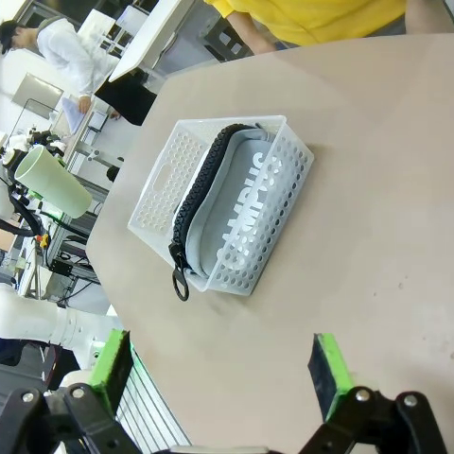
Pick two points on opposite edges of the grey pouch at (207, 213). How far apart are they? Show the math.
Actual size ≈ 21.6 cm
Edges: (174, 285), (249, 126)
Size in pixels = √((249 - 174)² + (285 - 126)²) = 176 px
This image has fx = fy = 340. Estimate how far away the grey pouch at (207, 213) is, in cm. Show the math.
Depth = focal length · actual size / size in pixels = 340 · 21.6 / 176 = 41.7 cm
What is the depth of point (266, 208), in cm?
38.0
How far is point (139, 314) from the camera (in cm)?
60.8
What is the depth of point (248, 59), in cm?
63.3
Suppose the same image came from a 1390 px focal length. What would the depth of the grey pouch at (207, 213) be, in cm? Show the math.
Depth = focal length · actual size / size in pixels = 1390 · 21.6 / 176 = 170.6 cm
